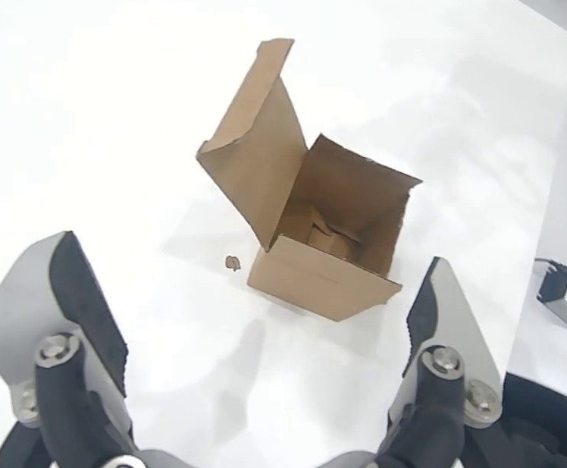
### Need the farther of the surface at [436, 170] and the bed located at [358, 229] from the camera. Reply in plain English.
I can't find the bed in this picture.

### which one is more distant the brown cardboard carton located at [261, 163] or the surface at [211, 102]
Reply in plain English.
That would be the surface at [211, 102].

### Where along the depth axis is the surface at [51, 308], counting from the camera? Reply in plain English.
The depth is 8.7cm.

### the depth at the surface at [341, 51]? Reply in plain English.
Roughly 41.2cm.

